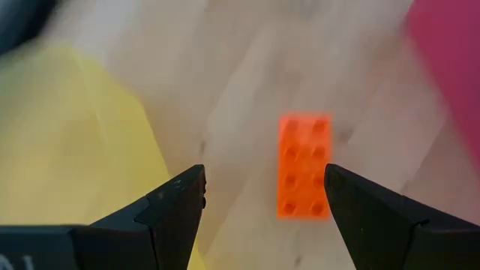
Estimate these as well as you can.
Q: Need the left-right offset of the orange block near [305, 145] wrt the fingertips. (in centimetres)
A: 2.8 centimetres to the right
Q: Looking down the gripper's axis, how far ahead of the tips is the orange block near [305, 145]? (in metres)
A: about 0.038 metres
